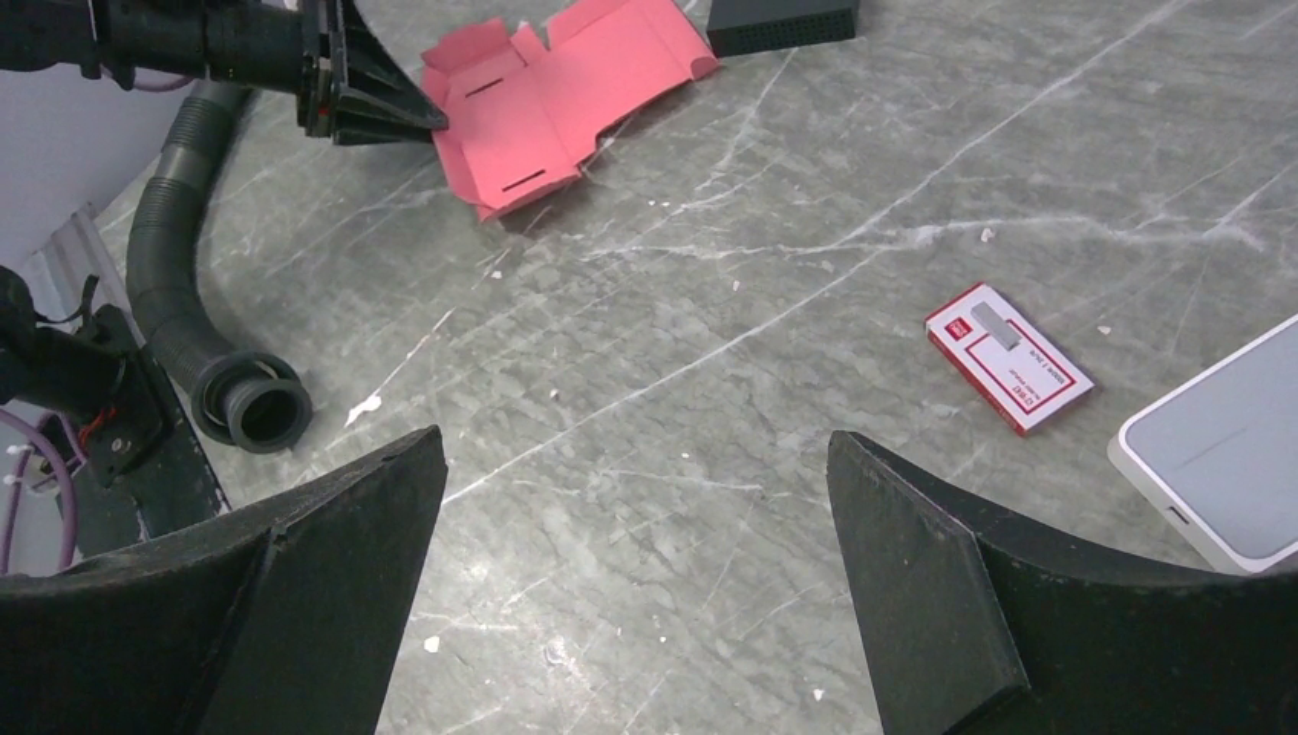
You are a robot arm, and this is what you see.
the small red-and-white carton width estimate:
41 mm.
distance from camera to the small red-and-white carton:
309 mm.
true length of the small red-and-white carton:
71 mm.
